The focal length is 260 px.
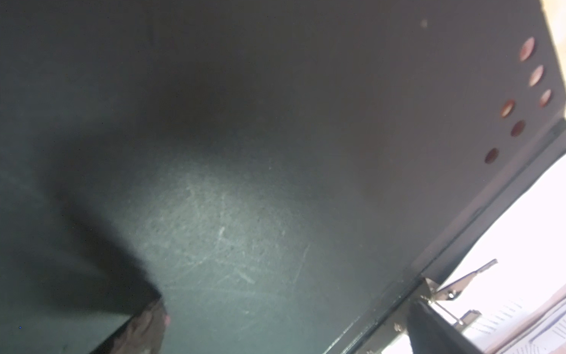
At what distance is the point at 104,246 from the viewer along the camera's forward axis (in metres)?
0.072

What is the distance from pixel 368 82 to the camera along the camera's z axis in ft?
0.237

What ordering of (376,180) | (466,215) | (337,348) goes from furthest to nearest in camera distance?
1. (337,348)
2. (466,215)
3. (376,180)

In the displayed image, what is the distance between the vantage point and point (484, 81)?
0.086 metres

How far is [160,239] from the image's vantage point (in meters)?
0.076

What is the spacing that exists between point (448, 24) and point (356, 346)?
157 millimetres

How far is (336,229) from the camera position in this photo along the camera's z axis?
3.87 inches

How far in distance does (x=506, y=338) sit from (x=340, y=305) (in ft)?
0.812

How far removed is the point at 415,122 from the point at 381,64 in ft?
0.083

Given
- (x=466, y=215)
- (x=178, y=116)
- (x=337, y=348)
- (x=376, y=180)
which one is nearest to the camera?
(x=178, y=116)

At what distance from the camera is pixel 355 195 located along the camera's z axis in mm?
93

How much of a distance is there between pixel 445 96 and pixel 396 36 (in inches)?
1.18

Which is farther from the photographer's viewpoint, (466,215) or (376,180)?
(466,215)

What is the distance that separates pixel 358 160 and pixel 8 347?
0.387ft

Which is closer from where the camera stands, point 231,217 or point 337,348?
point 231,217

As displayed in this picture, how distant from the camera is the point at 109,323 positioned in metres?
0.085

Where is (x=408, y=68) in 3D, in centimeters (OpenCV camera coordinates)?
(3.7, -3.0, 7.4)

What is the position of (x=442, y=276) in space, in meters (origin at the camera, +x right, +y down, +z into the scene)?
(0.090, 0.052, 0.145)

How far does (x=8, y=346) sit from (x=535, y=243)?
258 millimetres

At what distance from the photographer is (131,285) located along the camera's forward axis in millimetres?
81

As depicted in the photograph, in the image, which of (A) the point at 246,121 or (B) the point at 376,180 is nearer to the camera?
(A) the point at 246,121

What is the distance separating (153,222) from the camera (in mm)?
73

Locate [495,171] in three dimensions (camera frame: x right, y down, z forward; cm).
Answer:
(9.6, -0.2, 11.3)
